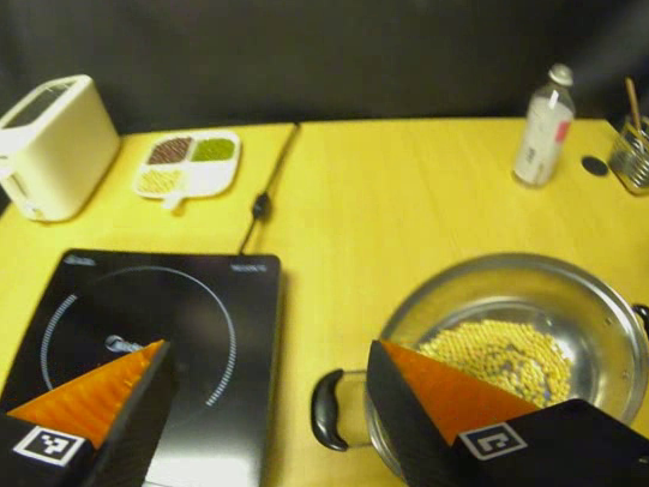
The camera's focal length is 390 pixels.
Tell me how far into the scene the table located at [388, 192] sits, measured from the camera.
478 mm

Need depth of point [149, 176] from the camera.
473 mm

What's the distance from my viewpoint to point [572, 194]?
486 mm

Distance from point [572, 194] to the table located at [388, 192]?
296 mm

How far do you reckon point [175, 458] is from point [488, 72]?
609 mm

